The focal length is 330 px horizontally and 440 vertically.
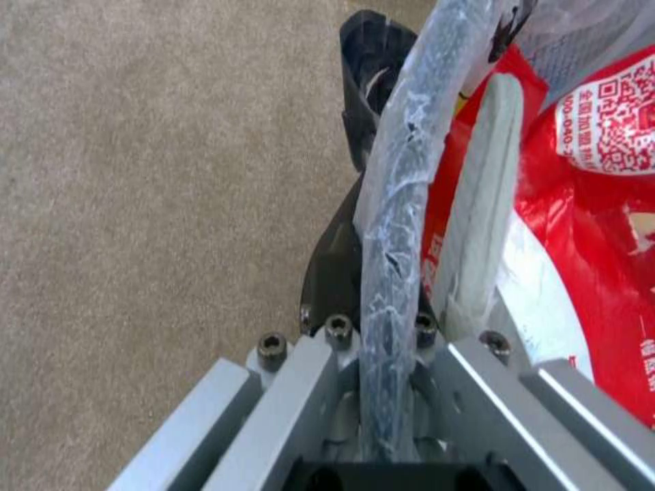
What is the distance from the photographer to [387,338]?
90 millimetres

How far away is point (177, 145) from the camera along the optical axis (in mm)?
452

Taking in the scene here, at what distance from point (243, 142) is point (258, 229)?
4.12 inches

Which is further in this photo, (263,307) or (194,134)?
(194,134)

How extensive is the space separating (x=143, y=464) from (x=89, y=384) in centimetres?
36.7

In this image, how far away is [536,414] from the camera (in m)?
0.068

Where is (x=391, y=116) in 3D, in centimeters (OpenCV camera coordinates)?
(1.8, -2.8, 9.5)

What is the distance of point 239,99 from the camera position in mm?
493

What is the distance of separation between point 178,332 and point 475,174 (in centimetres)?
35.8

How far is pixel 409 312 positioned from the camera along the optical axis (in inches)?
3.57

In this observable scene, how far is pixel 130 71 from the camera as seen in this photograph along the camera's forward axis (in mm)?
470

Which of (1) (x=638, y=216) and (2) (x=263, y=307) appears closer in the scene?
(1) (x=638, y=216)

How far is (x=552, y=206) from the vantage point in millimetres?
154

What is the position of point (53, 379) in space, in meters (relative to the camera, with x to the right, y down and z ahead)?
(-0.284, 0.102, 0.343)

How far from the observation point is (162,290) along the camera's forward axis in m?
0.391

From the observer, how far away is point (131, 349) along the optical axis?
366 millimetres

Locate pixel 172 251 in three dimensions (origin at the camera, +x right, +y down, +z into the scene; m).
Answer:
(-0.189, 0.003, 0.408)

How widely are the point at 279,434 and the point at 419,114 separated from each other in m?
0.068

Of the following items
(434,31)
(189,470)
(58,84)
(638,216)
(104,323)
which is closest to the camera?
(189,470)

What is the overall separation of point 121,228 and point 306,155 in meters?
0.248

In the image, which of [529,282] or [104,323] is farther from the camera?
[104,323]

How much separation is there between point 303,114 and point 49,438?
0.420 m

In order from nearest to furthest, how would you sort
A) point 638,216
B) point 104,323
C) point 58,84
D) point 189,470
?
point 189,470 < point 638,216 < point 104,323 < point 58,84
